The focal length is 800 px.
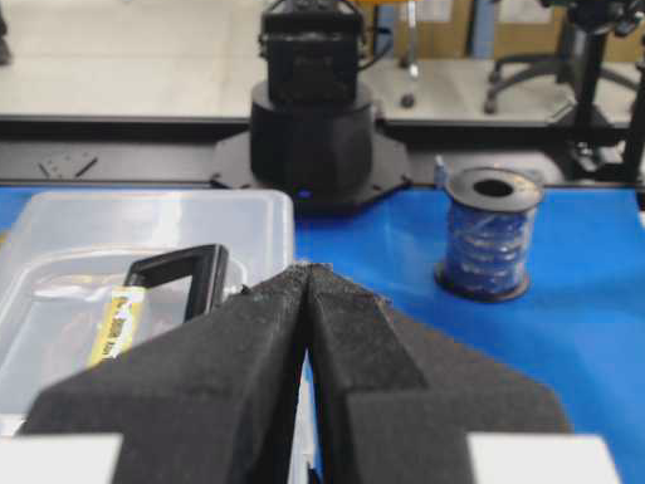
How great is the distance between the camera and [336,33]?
0.68 m

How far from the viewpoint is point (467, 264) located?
0.61m

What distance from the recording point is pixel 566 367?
115mm

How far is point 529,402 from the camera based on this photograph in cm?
6.4

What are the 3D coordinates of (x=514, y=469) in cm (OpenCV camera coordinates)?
(1.4, 1.6, 5.8)

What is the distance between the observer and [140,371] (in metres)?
0.07

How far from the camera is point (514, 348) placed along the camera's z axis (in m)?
0.14

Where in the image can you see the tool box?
(63, 288)

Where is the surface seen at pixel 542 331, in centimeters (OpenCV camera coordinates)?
(3.4, 1.4, 12.3)

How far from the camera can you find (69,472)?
0.06 meters

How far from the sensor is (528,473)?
0.188ft
